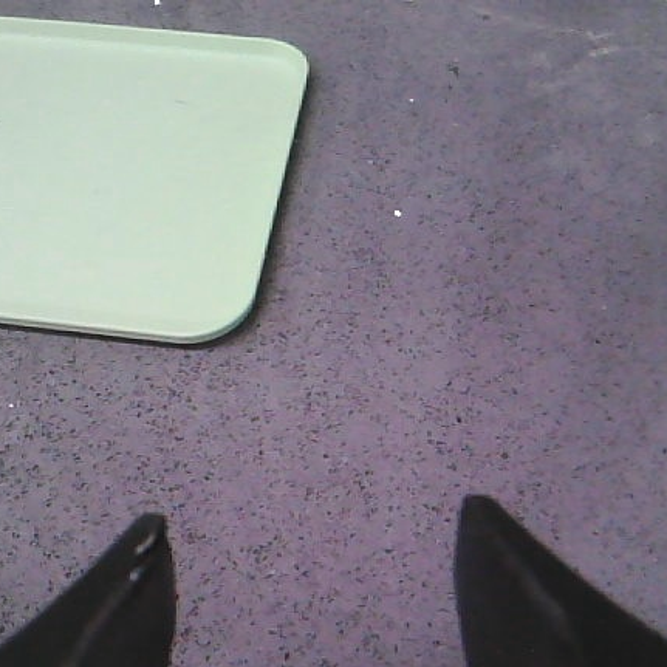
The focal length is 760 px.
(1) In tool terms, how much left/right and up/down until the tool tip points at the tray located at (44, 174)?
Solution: Left: 16.6 cm / up: 0.9 cm
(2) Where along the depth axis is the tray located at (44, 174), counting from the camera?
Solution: 46.8 cm
